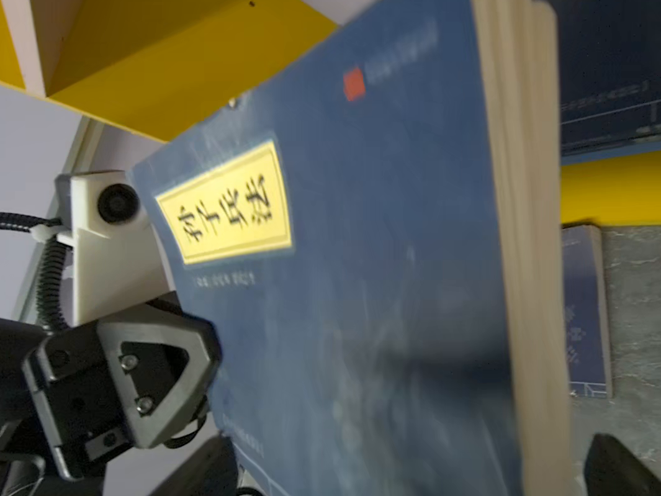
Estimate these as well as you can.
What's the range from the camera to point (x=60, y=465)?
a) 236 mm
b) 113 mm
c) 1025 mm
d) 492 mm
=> a)
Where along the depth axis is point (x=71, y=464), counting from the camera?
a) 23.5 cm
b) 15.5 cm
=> a)
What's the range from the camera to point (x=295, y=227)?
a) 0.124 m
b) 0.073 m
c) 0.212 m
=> a)
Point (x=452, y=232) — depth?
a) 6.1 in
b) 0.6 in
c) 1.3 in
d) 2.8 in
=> d)
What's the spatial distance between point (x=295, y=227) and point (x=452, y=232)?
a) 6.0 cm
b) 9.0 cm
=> a)
